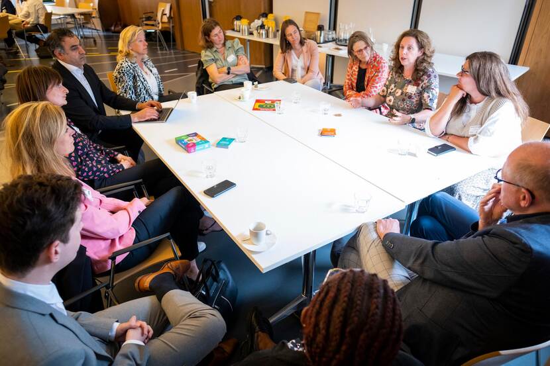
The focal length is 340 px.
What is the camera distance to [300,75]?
4.13 metres

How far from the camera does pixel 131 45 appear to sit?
318 centimetres

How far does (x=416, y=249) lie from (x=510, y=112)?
1263mm

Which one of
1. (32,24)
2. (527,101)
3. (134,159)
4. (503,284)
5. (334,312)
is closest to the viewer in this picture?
(334,312)

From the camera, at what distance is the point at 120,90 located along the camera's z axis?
321cm

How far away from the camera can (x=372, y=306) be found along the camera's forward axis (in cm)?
70

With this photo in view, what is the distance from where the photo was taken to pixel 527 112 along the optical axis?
206 centimetres

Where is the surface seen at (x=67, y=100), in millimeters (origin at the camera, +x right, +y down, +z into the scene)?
(-1600, -633, 2637)

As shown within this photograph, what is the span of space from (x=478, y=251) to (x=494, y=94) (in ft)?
4.44

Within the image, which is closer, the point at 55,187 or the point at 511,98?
the point at 55,187

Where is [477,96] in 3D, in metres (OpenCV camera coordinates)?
(1.25, -0.54, 2.12)

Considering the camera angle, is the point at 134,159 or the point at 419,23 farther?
the point at 419,23

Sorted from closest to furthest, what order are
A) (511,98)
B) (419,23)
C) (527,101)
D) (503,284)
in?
(503,284) → (511,98) → (527,101) → (419,23)

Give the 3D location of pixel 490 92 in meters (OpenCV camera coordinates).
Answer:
(1.30, -0.54, 2.06)

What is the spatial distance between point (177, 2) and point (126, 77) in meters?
5.99

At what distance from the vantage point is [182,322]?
136 centimetres

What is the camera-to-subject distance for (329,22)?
5.65m

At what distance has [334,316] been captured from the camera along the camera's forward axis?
27.8 inches

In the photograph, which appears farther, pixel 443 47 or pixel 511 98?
pixel 443 47

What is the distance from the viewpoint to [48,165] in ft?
5.62

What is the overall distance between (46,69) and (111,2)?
9.90 meters

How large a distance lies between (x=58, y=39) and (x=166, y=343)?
8.61ft

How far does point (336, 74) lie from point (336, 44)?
0.93 m
